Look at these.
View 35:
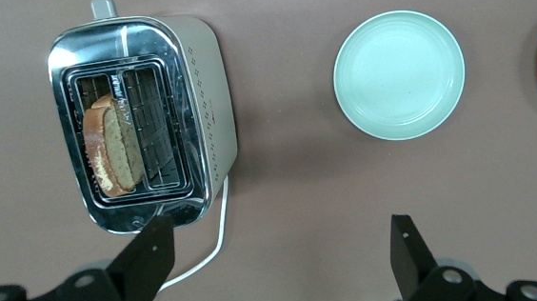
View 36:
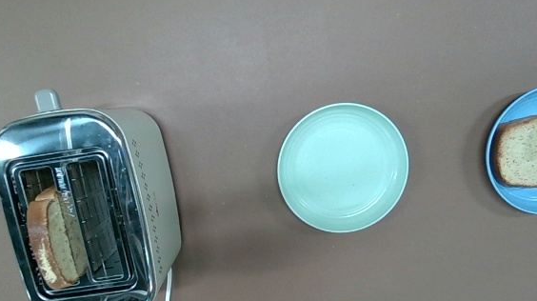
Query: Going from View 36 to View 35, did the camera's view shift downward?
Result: yes
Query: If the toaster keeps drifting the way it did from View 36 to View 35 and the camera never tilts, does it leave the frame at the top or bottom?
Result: top
